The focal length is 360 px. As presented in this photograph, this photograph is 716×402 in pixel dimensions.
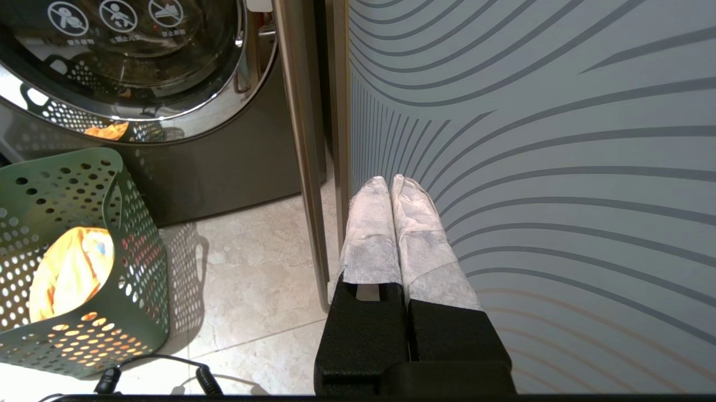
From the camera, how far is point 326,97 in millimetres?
857

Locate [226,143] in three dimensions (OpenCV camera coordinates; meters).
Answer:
(-0.294, -0.129, 0.817)

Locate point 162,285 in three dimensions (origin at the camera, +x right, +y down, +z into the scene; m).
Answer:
(-0.430, 0.184, 0.799)

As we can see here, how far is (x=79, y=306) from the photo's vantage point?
523 millimetres

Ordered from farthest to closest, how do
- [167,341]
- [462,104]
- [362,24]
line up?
[167,341]
[362,24]
[462,104]

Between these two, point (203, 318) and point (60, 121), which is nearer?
point (60, 121)

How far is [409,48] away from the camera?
0.821 feet

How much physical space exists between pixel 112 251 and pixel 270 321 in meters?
0.37

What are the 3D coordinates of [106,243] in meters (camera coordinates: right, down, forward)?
(-0.541, 0.091, 0.780)

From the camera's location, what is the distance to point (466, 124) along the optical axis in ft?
0.71

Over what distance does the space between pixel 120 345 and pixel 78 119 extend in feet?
1.39

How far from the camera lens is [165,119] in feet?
2.36

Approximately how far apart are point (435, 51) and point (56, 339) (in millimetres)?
684

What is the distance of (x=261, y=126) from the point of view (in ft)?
2.67

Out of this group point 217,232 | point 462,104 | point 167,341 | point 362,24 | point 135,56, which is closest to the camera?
point 462,104

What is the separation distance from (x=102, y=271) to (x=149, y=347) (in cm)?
18.7

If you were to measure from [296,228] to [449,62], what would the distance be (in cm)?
79.8

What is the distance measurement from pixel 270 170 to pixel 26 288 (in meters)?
0.54

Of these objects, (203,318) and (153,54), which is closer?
(153,54)

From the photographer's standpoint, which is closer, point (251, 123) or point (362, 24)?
point (362, 24)

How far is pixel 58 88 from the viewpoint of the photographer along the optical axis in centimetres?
63.5

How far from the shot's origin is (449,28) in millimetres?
202

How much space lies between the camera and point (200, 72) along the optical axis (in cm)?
69.2
